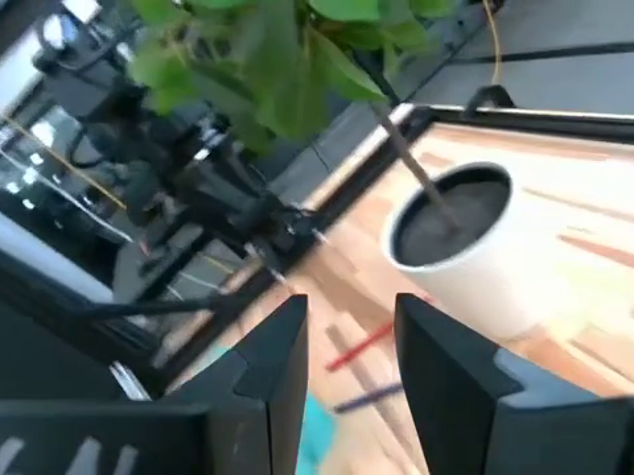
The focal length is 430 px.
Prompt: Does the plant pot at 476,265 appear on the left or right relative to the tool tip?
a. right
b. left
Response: a

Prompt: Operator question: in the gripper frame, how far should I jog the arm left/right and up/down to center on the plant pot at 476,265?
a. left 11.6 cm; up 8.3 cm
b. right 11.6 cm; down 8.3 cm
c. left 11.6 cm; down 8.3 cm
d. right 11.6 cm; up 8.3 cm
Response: b

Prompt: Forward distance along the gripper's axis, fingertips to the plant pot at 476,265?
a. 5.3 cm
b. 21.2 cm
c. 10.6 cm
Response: b

